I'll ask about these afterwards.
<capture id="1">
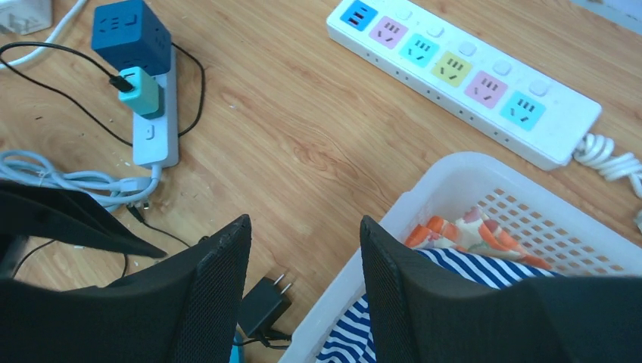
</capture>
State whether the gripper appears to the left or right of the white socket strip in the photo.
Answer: Left.
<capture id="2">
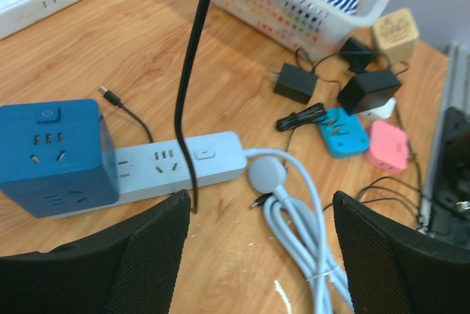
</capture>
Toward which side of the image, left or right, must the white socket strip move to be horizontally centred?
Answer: Right.
